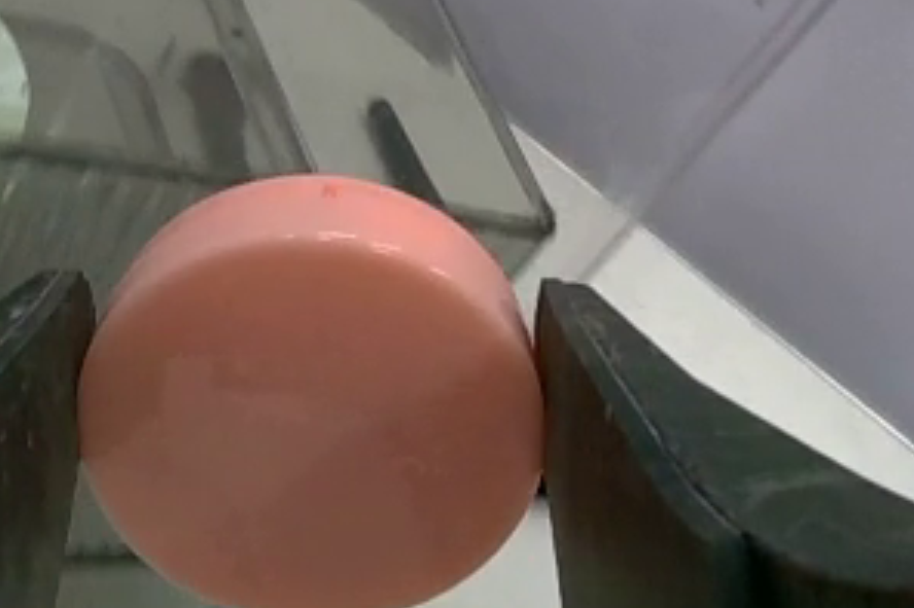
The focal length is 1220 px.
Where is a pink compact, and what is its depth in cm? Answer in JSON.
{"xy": [313, 396], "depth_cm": 13.3}
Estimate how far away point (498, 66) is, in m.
0.653
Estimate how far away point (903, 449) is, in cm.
53.1
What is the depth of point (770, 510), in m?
0.078
